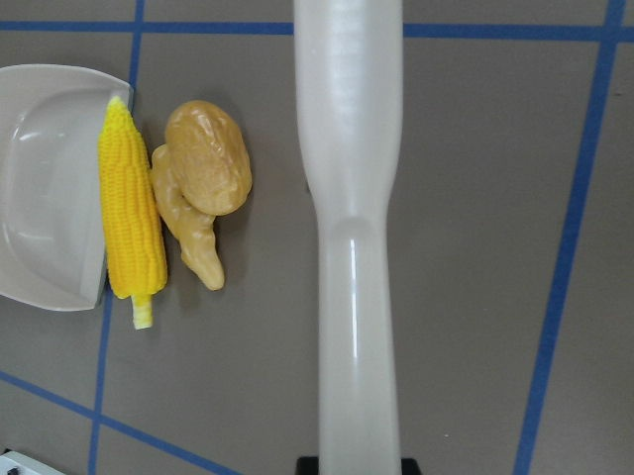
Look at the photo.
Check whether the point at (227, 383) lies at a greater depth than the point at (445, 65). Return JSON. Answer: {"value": true}
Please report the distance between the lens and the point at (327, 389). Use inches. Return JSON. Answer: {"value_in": 5.1}
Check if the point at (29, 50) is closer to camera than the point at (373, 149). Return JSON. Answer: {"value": false}
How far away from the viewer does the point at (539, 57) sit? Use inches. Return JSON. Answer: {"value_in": 12.3}
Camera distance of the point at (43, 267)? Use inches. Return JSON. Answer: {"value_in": 18.7}
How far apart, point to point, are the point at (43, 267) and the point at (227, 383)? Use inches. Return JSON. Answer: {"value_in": 9.2}
